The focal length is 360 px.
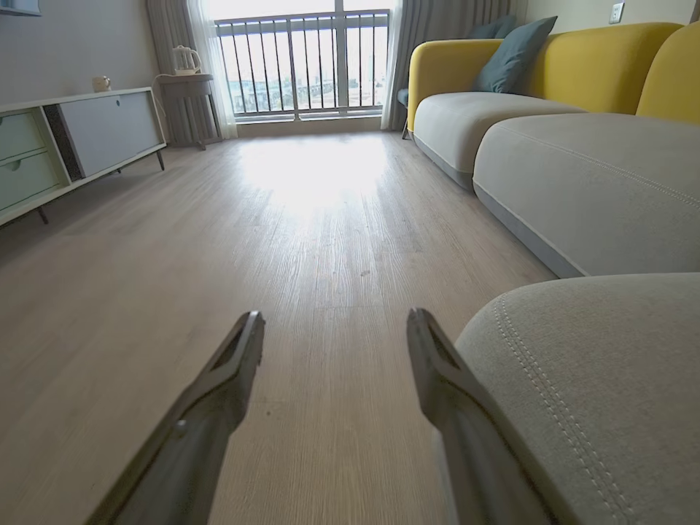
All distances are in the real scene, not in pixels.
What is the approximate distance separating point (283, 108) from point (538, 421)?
3.658 meters

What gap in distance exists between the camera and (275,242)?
1.279 metres

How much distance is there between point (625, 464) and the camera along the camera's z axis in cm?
20.2

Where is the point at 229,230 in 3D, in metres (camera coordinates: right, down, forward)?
(-0.476, -0.124, 1.395)

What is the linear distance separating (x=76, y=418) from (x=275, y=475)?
1.351 feet

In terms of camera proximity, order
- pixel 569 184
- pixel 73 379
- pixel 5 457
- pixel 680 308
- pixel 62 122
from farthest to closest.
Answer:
pixel 62 122 → pixel 569 184 → pixel 73 379 → pixel 5 457 → pixel 680 308

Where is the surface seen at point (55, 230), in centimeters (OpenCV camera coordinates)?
(-128.2, -13.8, 148.0)

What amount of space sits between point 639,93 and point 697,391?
1579mm

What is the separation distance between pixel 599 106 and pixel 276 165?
5.579 feet

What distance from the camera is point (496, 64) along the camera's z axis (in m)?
2.127

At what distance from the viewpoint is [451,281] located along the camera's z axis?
3.309ft

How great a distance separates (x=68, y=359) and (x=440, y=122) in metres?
1.803

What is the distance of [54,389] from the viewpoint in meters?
0.703

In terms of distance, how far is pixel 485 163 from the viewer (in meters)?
1.319

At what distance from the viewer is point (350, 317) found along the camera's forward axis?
88.4 centimetres

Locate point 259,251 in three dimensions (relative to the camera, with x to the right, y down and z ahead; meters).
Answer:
(-0.309, -0.036, 1.220)

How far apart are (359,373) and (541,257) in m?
0.623

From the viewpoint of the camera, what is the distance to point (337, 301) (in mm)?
949

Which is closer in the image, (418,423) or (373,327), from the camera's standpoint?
(418,423)

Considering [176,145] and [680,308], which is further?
[176,145]

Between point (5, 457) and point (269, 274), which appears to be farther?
point (269, 274)

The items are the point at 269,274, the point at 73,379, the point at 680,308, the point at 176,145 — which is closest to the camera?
the point at 680,308

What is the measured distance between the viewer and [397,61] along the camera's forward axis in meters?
3.109
